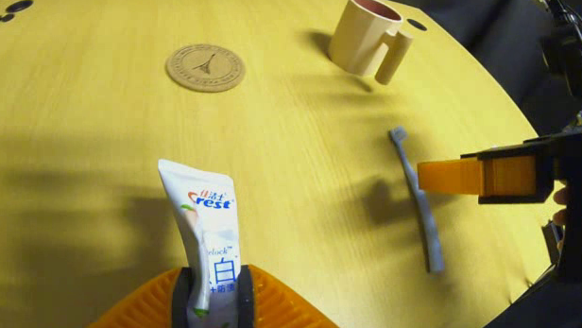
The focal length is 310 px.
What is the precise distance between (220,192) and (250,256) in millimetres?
101

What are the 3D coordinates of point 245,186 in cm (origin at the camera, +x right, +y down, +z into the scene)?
(-3.8, 2.2, 24.9)

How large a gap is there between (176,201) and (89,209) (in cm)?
12.4

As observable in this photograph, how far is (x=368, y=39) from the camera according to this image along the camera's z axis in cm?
34.9

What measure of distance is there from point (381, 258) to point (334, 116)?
0.580 ft

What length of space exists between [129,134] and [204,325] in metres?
0.207

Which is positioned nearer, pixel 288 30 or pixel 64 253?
pixel 64 253

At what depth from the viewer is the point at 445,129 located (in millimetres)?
386

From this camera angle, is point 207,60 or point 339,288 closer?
point 339,288

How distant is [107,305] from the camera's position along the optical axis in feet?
0.515

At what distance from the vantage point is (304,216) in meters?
0.251

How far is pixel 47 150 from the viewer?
0.654 feet

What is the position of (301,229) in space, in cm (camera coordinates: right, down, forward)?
(1.1, 6.0, 24.4)

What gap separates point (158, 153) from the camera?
0.784ft

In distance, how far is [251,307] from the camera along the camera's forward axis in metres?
0.098

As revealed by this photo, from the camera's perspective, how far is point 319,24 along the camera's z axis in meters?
0.459

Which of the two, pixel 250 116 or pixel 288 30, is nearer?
pixel 250 116
